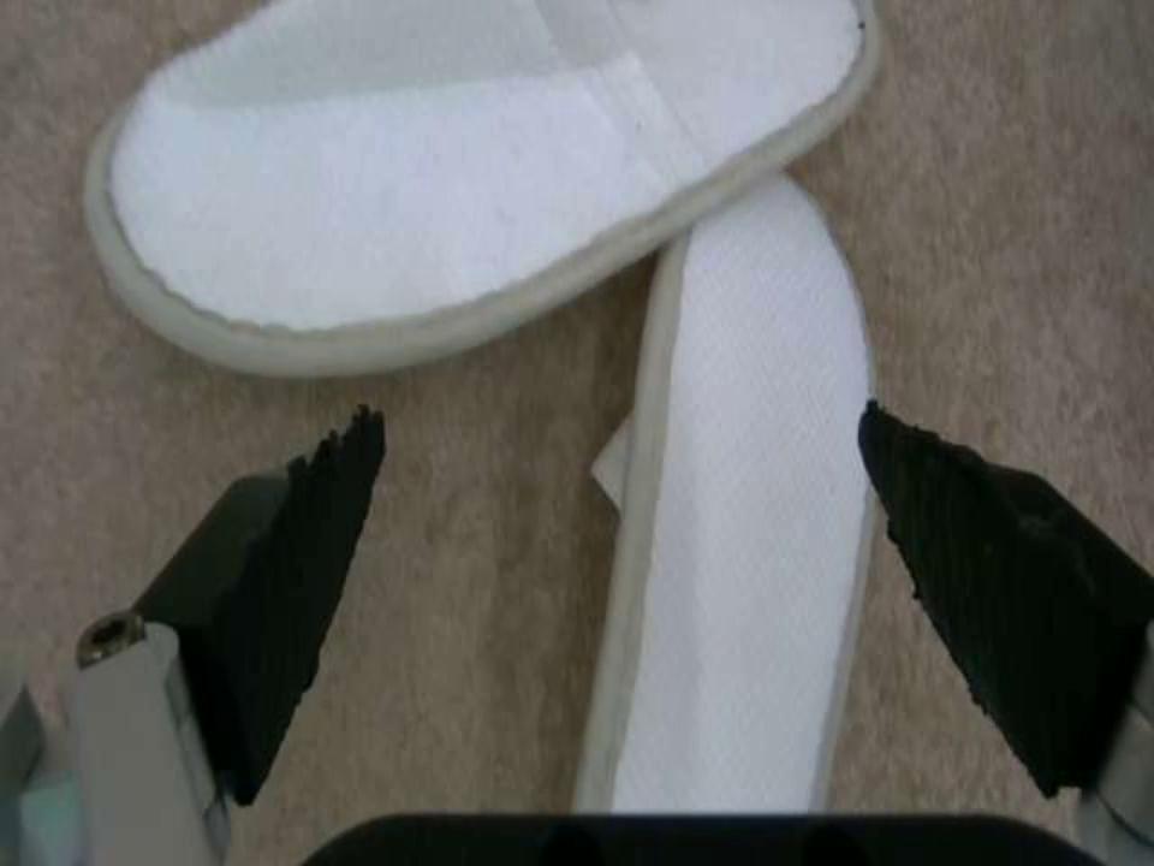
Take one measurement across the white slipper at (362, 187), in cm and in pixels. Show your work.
Physical span ≈ 19.3 cm
Opposite edges: (85, 187), (745, 187)
Span in the image = 745 - 85 = 660 px
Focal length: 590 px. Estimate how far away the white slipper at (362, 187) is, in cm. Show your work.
Depth = focal length × physical span / span in the image = 590 × 19.3 / 660 = 17.3 cm
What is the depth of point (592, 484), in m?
0.210
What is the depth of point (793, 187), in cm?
23.5
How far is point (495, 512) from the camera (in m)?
0.198
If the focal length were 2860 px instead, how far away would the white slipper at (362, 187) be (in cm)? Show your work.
Depth = focal length × physical span / span in the image = 2860 × 19.3 / 660 = 83.6 cm
